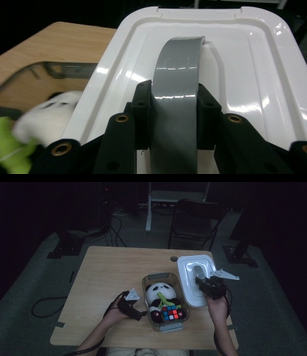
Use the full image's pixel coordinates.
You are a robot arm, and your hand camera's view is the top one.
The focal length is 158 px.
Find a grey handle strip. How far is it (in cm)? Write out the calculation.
Location: (175, 90)
Edges: (152, 104), (196, 106)
Span in pixels = √((196 − 152)² + (106 − 104)²) = 44 px
Actual span ≈ 2.4 cm
Depth = focal length × actual span / span in pixels = 158 × 2.4 / 44 = 8.6 cm
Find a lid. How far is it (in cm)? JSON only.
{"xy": [254, 73], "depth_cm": 16.1}
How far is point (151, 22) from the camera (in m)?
0.22
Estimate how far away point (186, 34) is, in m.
0.20
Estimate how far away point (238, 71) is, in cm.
16.3
